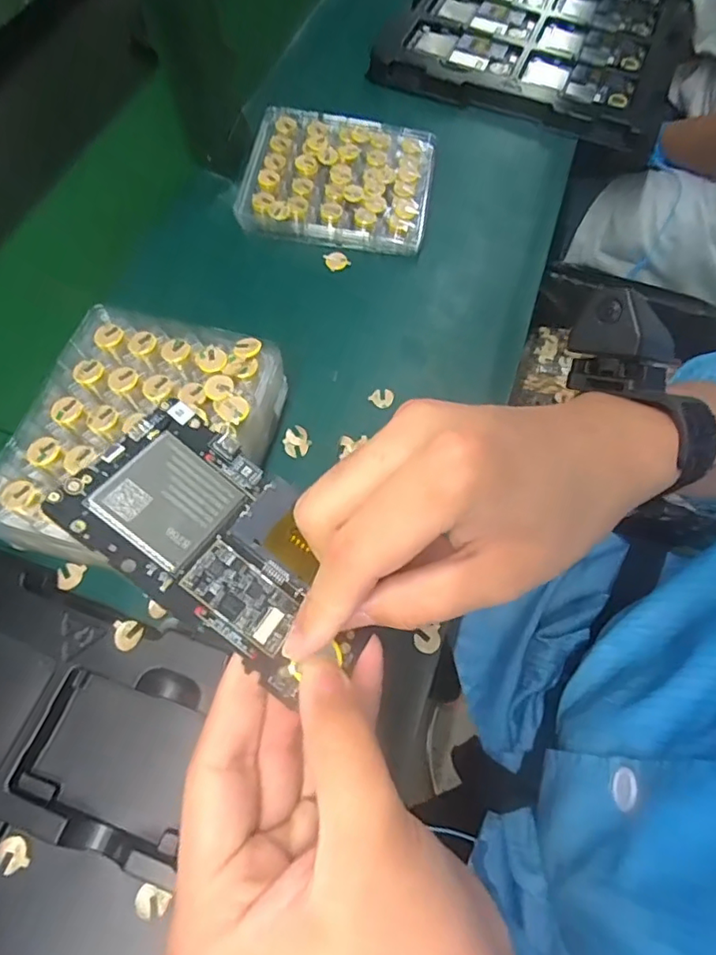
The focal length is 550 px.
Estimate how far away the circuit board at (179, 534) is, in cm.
21.7
